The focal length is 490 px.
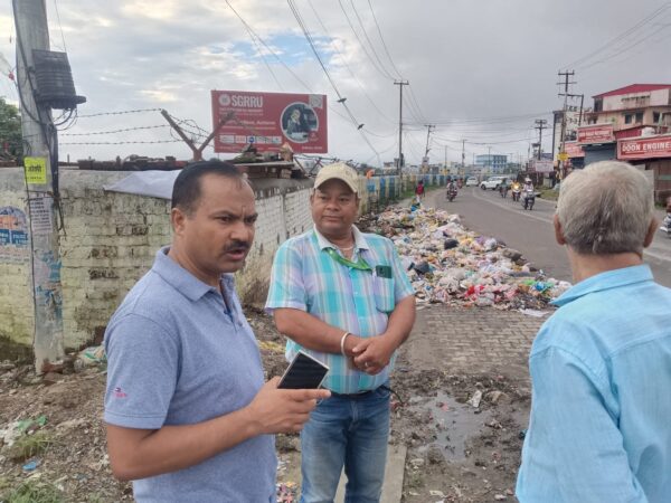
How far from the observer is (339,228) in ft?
7.75

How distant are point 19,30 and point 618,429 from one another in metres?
5.50

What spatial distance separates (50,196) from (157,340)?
4473 mm

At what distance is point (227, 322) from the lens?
1498 mm

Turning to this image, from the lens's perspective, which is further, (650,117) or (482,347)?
(650,117)

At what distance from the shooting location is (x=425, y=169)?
76.2m

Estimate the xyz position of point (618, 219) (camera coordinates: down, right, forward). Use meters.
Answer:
(-0.08, 0.71, 1.23)

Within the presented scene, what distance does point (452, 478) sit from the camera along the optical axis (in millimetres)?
3357

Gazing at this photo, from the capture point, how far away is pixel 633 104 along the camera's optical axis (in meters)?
50.6

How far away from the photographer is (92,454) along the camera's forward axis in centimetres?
354

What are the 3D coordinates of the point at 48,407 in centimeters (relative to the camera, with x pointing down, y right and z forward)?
(134, -247, 422)

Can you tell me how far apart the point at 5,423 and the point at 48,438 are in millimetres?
931

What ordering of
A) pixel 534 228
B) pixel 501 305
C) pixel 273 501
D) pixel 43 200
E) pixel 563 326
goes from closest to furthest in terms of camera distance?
pixel 563 326 < pixel 273 501 < pixel 43 200 < pixel 501 305 < pixel 534 228

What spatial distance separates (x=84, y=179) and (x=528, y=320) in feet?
20.5

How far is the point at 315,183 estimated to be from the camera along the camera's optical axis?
2420 millimetres

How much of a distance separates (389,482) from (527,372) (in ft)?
8.72

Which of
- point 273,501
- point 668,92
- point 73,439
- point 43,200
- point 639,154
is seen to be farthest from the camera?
point 668,92

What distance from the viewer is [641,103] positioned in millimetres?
50000

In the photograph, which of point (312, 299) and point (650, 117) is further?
point (650, 117)

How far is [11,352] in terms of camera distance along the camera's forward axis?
6.45 metres

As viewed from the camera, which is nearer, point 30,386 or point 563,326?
point 563,326

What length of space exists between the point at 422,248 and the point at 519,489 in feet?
35.3

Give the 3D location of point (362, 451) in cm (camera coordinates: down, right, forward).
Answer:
(94, 13, 232)
